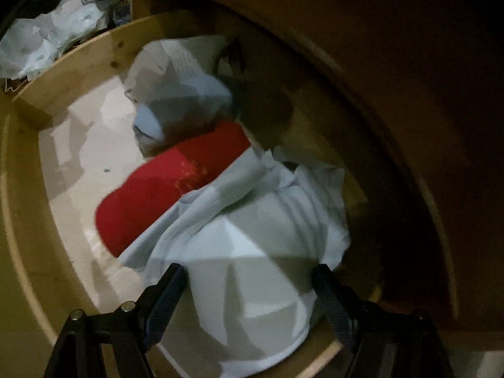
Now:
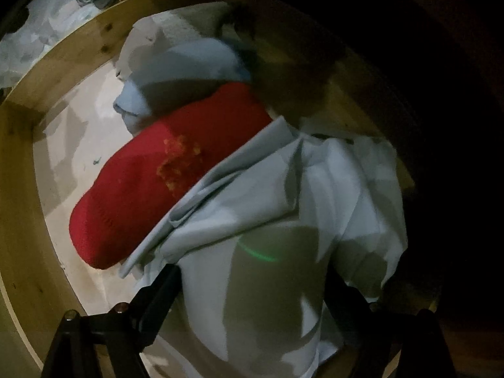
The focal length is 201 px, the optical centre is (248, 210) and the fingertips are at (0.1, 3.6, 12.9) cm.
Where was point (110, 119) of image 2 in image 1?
[117, 131]
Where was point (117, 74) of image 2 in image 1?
[126, 91]
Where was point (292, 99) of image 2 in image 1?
[268, 123]
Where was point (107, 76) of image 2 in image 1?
[114, 90]
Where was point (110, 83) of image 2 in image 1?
[116, 97]
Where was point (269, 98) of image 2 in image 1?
[251, 124]
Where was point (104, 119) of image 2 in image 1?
[110, 131]
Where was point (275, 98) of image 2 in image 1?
[256, 124]
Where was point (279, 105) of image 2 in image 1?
[258, 130]
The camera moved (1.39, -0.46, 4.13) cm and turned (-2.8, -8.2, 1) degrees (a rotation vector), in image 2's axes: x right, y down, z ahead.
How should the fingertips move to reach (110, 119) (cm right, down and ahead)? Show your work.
Same point in image 1: (117, 131)
Lens distortion: too large to triangulate
Depth by eye ≈ 13.6 cm
Right of the camera ≈ -12.5 cm
Down from the camera ≈ -8.3 cm
Offset = (right, down, depth) − fingertips = (-12.5, -8.3, 13.6) − (0.1, 3.6, 12.9) = (-12.6, -11.9, 0.7) cm
Between the fingers? no
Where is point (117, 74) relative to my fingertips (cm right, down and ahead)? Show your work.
Same point in image 1: (126, 91)
Lens distortion: too large to triangulate
Depth by eye ≈ 13.9 cm
Right of the camera ≈ -13.7 cm
Down from the camera ≈ -14.2 cm
Offset = (right, down, depth) − fingertips = (-13.7, -14.2, 13.9) − (0.1, 3.6, 12.9) = (-13.8, -17.8, 1.0) cm
Between the fingers? no
